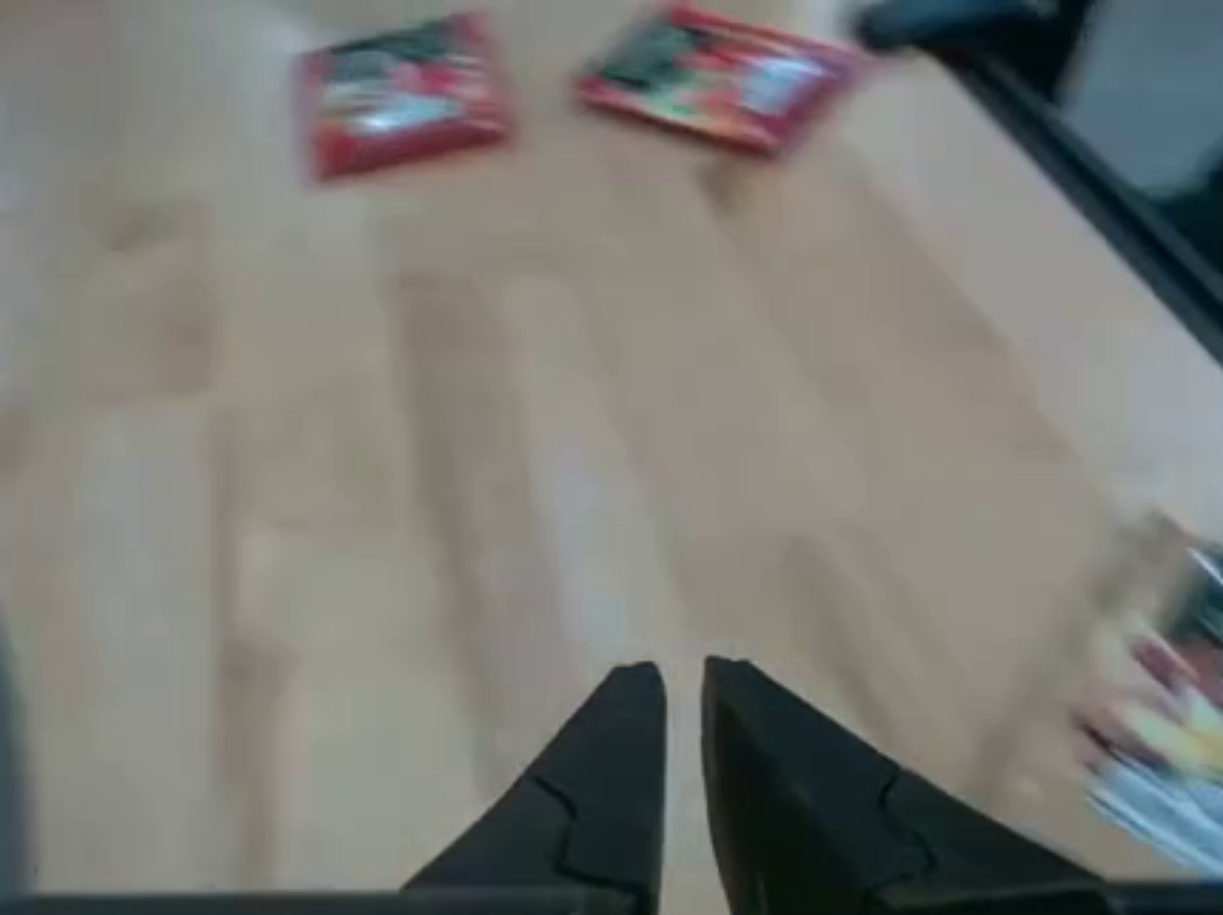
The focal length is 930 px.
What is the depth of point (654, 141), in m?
0.279
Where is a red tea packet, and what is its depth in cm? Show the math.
Position in the image: (400, 101)
Edge pixels: (304, 117), (501, 72)
Span in the image = √((501 - 304)² + (117 - 72)²) = 202 px
Real span ≈ 6.6 cm
Depth = focal length · real span / span in the image = 930 · 6.6 / 202 = 30.4 cm
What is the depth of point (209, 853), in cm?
16.3
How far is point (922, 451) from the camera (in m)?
0.202
